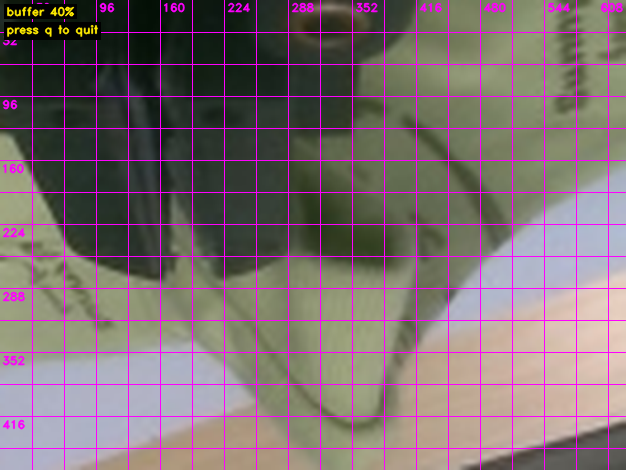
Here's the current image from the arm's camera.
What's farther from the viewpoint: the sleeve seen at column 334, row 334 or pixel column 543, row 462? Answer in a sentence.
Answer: Pixel column 543, row 462 is the farther one.
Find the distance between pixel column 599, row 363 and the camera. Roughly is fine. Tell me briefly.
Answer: Looks like 35 centimetres.
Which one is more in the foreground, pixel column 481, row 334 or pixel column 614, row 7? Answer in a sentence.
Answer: The closer one is pixel column 614, row 7.
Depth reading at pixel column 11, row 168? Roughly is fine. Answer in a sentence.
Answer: It's about 25 centimetres away.
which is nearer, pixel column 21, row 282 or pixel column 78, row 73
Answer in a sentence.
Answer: That would be pixel column 78, row 73.
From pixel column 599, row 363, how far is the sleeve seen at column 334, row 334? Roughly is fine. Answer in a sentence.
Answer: That's roughly 21 centimetres.
